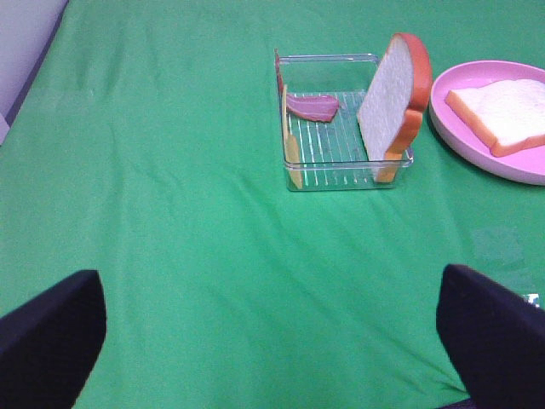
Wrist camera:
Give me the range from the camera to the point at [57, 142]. 50.6 cm, roughly.
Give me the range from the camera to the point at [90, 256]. 40.8 cm, roughly.
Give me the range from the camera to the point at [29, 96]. 55.9 cm, roughly.
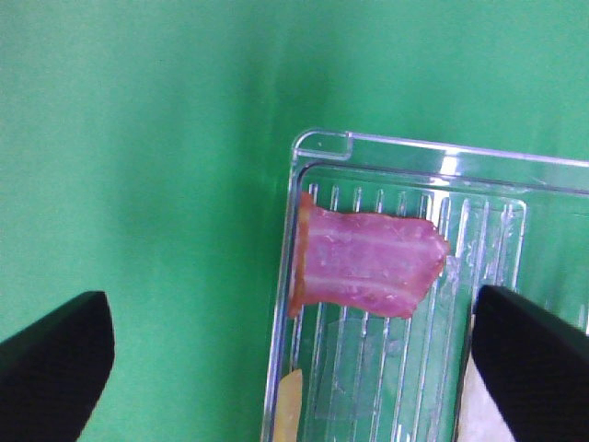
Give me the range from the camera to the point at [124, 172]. 20.0 cm, roughly.
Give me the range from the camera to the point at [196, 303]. 21.0 cm, roughly.
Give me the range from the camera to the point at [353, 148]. 16.8 cm, roughly.
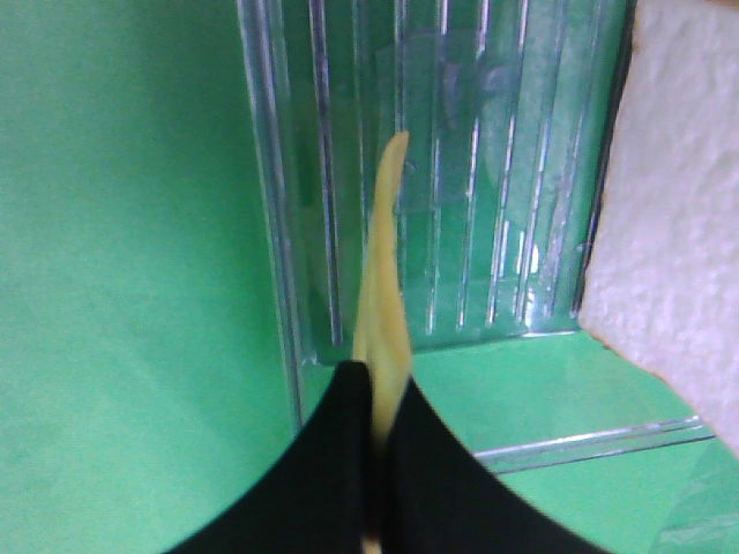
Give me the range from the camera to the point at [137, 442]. 20.0 cm, roughly.
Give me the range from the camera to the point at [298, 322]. 18.9 cm, roughly.
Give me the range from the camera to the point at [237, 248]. 17.3 cm, roughly.
